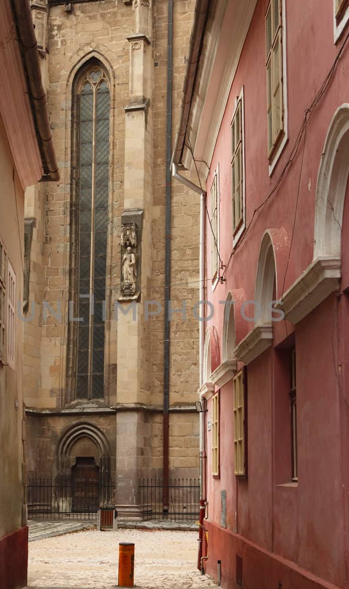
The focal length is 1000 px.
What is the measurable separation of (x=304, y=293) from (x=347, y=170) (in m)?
1.15

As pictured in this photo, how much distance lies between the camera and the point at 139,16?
3179 cm

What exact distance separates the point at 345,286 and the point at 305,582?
2433 mm

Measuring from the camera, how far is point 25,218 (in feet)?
107

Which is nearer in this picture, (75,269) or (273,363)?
(273,363)

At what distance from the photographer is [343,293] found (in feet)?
22.7

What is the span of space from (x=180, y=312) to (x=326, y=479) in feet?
77.7

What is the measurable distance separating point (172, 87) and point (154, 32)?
2.13 metres

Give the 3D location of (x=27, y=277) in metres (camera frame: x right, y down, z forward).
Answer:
(-4.67, -0.53, 31.79)

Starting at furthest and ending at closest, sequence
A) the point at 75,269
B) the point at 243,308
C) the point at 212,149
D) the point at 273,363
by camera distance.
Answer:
1. the point at 75,269
2. the point at 212,149
3. the point at 243,308
4. the point at 273,363

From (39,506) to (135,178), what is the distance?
10.6 m

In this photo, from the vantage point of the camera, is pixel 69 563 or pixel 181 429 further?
pixel 181 429

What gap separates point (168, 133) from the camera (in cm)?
3180

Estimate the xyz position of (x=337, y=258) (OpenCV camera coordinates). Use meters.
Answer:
(1.13, -0.25, 7.00)

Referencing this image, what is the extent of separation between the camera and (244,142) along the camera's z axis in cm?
1238

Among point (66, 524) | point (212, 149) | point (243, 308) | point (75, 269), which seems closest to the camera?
point (243, 308)

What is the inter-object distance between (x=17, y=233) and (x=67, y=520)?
1813 cm

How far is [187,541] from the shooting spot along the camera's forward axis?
2375 cm

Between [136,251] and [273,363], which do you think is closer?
[273,363]

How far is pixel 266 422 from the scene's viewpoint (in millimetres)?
10418

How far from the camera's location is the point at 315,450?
7.80 metres

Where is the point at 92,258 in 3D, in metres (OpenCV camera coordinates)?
(-2.70, -1.17, 32.77)

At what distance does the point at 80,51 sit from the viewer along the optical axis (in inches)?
1317
